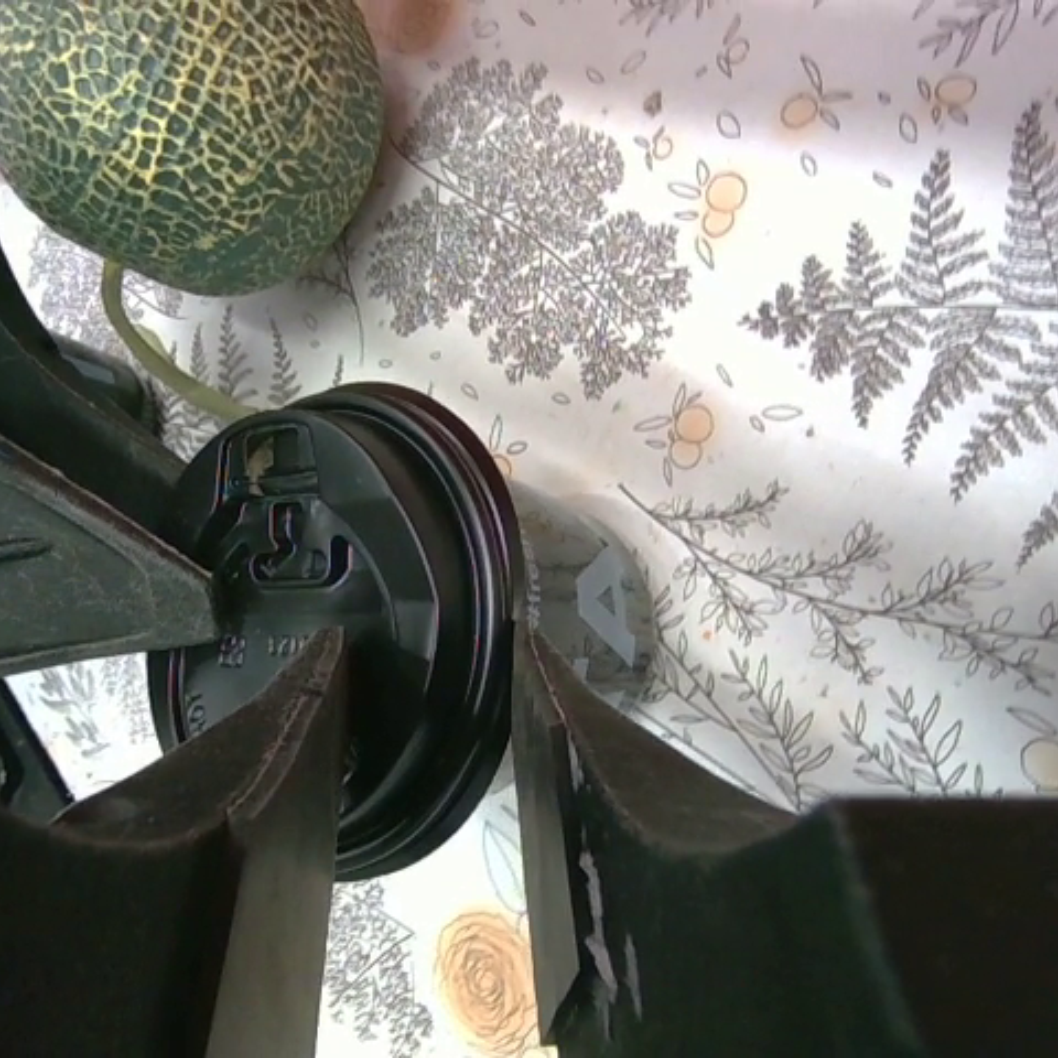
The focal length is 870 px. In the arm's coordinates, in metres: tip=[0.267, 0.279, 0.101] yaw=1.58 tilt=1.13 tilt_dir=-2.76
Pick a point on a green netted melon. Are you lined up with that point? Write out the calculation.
Green netted melon: pixel (188, 137)
Going straight down, the gripper lands at: (433, 649)
Gap right in the image ~ -0.084 m
Gap up in the image ~ 0.131 m
Image right, in the arm's axes = (cos(yaw), sin(yaw)) = (cos(1.58), sin(1.58)) = (-0.009, 1.000)
Image up, in the arm's axes = (-sin(yaw), cos(yaw)) = (-1.000, -0.009)
Move = gap right * image right + gap up * image up = -0.084 * (-0.009, 1.000) + 0.131 * (-1.000, -0.009) = (-0.130, -0.085) m
Goal = tip + move = (0.267, 0.279) + (-0.130, -0.085) = (0.137, 0.194) m
Length of the move = sqrt((-0.130)**2 + (-0.085)**2) = 0.155 m
Lined up (within 0.02 m)? 0.155 >= 0.02, so no
